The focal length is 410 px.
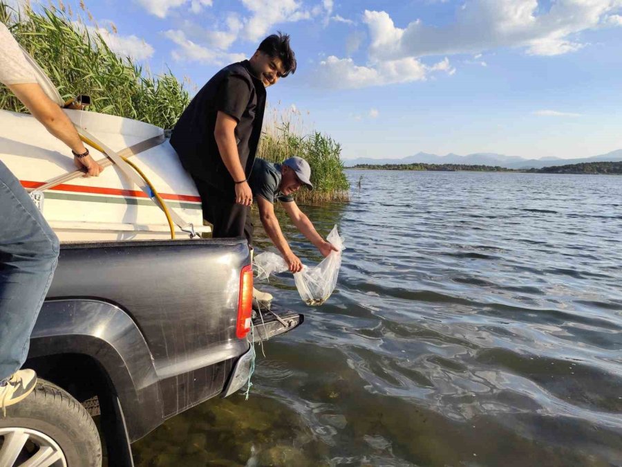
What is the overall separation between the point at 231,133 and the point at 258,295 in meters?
1.45

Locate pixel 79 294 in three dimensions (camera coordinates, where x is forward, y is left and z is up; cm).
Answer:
(157, 89, -23)

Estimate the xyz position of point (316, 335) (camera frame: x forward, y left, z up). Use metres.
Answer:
(3.93, -0.05, -0.98)

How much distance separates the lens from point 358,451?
2416 millimetres

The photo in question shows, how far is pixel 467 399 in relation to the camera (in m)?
2.99

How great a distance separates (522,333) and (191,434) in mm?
3263

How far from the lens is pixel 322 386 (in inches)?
122

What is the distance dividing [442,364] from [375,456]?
1328mm

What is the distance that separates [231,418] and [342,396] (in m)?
0.81

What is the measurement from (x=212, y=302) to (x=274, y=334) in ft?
3.65

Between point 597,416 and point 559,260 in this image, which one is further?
point 559,260

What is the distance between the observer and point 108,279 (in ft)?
5.33

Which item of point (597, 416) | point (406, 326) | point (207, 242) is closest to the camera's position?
point (207, 242)

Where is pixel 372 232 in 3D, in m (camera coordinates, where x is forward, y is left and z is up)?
(9.68, -1.47, 0.02)

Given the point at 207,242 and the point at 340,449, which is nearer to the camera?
the point at 207,242

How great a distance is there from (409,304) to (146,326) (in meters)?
3.60

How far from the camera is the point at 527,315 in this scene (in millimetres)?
4543

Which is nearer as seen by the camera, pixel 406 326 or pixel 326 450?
pixel 326 450

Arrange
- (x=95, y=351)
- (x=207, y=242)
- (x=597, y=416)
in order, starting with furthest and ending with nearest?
(x=597, y=416) > (x=207, y=242) > (x=95, y=351)

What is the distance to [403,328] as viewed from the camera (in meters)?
4.12

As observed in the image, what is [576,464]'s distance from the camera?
2373 mm

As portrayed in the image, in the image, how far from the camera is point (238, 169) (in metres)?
2.69

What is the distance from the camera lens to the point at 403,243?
8.41m
